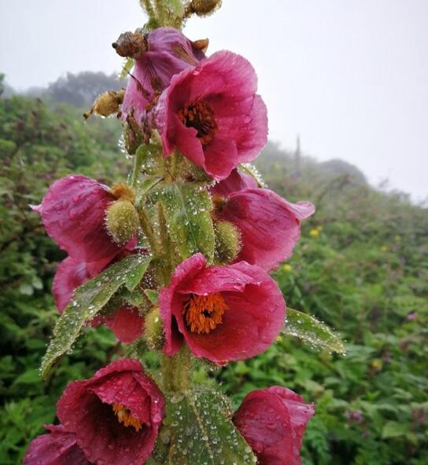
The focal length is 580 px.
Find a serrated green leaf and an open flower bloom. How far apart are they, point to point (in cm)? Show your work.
Serrated green leaf: at (91, 305), depth ≈ 29.2 cm
Open flower bloom: at (213, 114), depth ≈ 31.5 cm
Offset in the image plane ≈ 11.8 cm
Depth offset = 31.5 − 29.2 = 2.3 cm
Distance = √(offset in the image plane² + depth offset²) = √(11.8² + 2.3²) = 12.0 cm
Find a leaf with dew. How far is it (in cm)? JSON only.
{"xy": [311, 331], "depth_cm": 33.3}
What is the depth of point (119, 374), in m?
0.30
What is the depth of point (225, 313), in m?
0.30
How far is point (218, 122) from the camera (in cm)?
31.7
